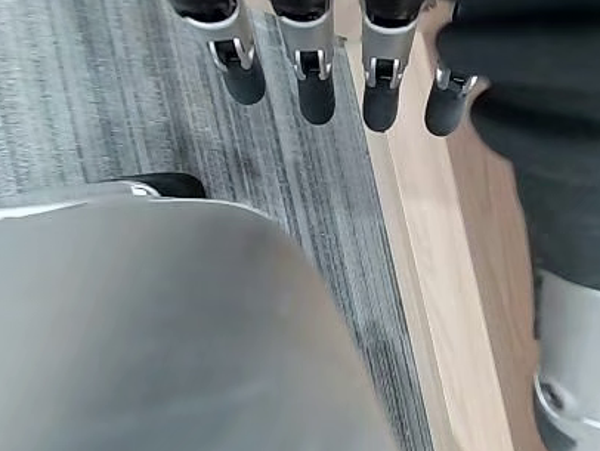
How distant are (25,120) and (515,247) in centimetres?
68.6

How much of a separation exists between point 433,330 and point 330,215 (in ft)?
0.75

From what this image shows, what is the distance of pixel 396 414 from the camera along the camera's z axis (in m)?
0.69

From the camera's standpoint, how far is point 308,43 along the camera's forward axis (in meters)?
0.15

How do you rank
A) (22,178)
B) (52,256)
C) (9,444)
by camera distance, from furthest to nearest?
(22,178)
(52,256)
(9,444)

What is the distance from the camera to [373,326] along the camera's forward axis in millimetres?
694

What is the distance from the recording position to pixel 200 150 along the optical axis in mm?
640

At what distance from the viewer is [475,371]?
66.0 centimetres

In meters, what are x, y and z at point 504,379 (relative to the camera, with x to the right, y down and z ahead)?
(0.311, 0.234, 0.672)

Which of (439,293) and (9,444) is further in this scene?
(439,293)

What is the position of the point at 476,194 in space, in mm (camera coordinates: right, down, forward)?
(275, -48, 695)

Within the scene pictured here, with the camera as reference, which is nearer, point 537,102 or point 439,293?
point 537,102

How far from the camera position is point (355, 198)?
70.7cm

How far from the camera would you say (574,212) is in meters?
0.06

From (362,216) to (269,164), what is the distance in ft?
0.53

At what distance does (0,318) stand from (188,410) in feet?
0.20

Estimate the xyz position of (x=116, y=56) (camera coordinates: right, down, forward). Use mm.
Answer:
(-230, -213, 620)

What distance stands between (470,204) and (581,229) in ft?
2.21

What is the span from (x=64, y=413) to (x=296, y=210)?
554 millimetres

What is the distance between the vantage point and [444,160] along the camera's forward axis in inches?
27.03

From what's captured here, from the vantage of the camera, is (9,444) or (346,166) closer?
(9,444)

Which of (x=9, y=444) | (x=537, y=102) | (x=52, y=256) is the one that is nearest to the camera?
(x=537, y=102)

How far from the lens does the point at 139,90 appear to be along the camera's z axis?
2.050 ft
